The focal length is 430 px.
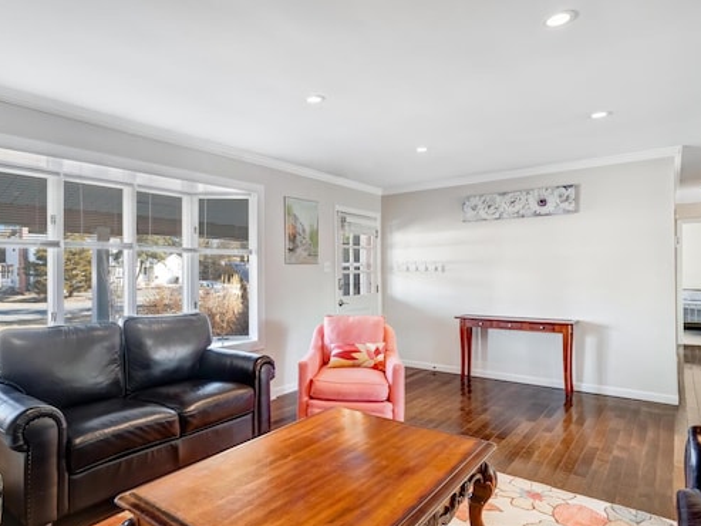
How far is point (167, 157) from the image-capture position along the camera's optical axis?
3541 millimetres

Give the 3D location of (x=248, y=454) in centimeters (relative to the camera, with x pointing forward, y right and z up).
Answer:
(177, -44, -81)

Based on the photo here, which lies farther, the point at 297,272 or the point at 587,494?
the point at 297,272

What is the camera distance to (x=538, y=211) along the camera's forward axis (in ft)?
16.6

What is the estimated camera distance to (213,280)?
4095 mm

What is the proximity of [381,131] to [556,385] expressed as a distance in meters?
3.35

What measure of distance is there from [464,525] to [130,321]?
8.02ft

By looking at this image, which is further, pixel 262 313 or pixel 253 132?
pixel 262 313

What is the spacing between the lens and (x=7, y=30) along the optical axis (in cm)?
195

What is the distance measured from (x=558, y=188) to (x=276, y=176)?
304cm

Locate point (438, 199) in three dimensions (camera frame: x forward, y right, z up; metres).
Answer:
(5.77, 1.12, 0.81)

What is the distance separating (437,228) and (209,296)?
3.10m

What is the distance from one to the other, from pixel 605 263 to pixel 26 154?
5198 mm

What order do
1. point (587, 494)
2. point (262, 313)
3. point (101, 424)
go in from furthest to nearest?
point (262, 313)
point (587, 494)
point (101, 424)

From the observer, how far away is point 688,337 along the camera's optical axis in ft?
27.7

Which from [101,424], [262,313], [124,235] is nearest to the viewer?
[101,424]

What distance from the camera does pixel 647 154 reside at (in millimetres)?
4483

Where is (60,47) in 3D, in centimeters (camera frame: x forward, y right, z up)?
(213, -149, 110)

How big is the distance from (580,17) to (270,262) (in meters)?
3.15

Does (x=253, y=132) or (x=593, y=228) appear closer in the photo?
(x=253, y=132)

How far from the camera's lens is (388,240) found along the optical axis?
20.3 ft

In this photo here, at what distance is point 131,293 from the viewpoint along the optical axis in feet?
11.2

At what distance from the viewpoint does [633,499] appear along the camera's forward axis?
2.47 meters
